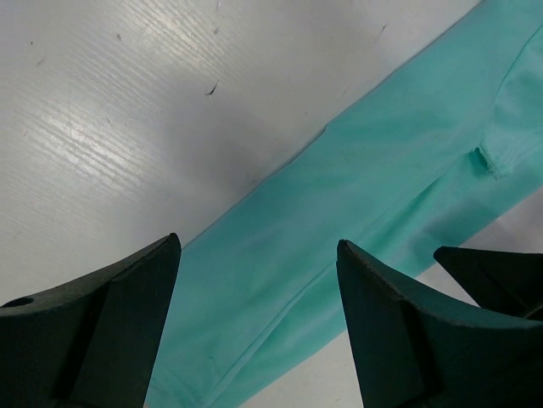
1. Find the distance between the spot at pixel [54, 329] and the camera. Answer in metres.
0.065
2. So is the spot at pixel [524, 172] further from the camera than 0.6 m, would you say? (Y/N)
N
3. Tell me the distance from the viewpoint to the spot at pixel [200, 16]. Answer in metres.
0.228
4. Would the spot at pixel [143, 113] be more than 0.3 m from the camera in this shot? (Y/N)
N
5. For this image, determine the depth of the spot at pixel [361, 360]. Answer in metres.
0.112
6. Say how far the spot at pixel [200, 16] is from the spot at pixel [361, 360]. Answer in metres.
0.231
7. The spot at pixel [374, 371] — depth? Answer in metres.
0.097
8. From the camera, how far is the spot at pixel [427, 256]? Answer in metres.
0.357
